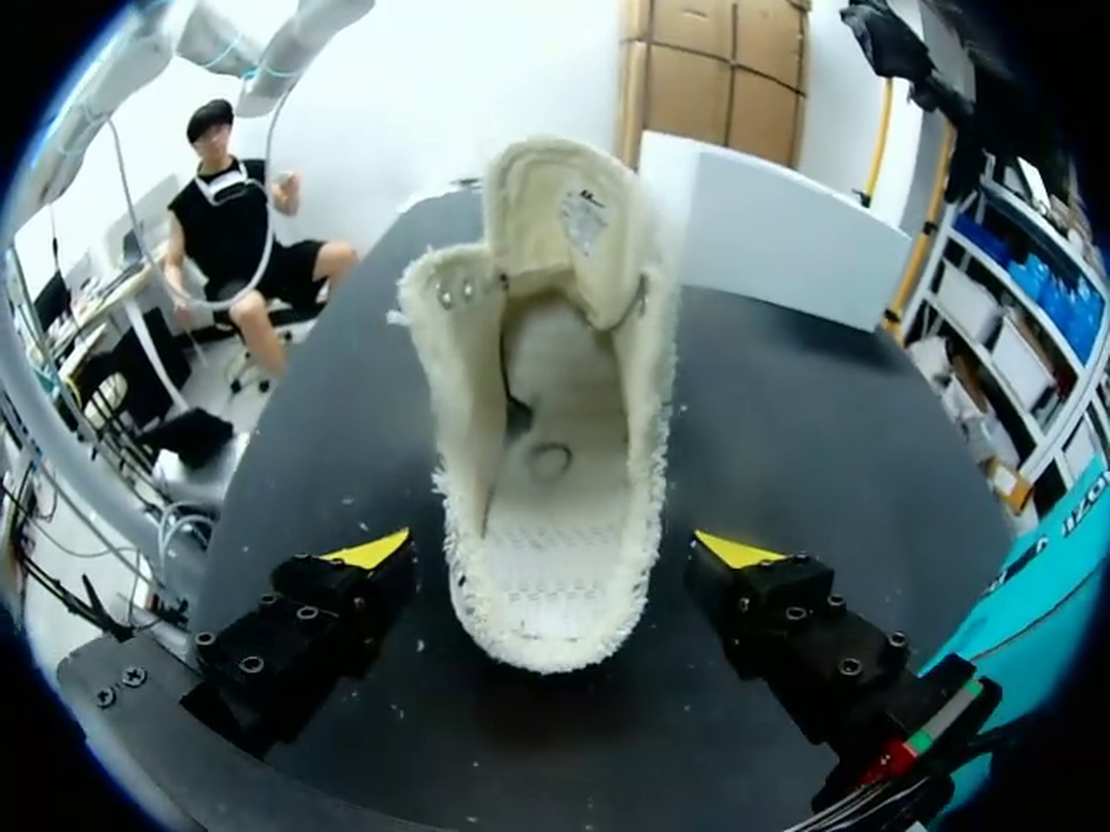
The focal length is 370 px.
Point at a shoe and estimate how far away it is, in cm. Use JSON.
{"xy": [561, 546], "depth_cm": 14.2}
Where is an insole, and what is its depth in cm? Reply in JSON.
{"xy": [561, 489], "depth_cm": 16.3}
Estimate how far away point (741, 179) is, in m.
0.251
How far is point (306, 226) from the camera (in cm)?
129.3
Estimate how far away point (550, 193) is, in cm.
14.6
